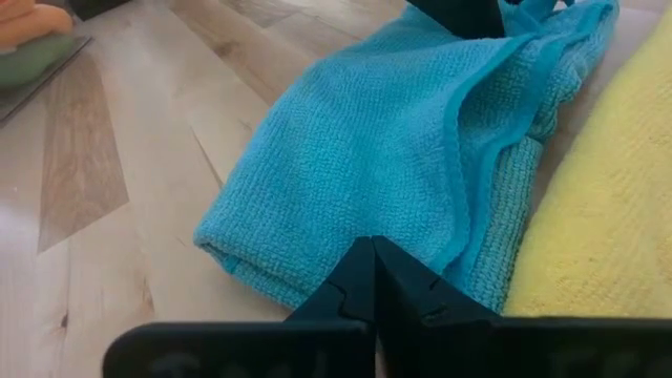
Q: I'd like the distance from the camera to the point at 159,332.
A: 3.5 centimetres.
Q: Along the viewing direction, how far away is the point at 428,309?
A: 6.2 centimetres.
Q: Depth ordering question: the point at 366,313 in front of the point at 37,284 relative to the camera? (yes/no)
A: Yes.
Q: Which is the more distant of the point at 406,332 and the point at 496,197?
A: The point at 496,197.
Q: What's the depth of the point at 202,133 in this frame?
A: 16.3 centimetres.
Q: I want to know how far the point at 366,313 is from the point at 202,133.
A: 13.4 centimetres.
